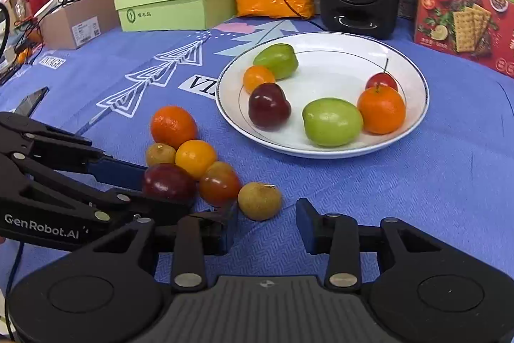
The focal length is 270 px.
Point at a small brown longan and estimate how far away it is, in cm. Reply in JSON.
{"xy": [259, 201], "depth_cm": 14.4}
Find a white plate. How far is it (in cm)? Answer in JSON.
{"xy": [324, 153], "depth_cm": 16.7}
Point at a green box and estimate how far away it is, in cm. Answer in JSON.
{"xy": [179, 4], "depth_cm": 41.4}
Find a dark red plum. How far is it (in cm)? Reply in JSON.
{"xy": [167, 183], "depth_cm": 15.3}
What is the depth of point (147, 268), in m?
0.07
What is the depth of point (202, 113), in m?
0.25
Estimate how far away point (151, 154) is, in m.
0.19
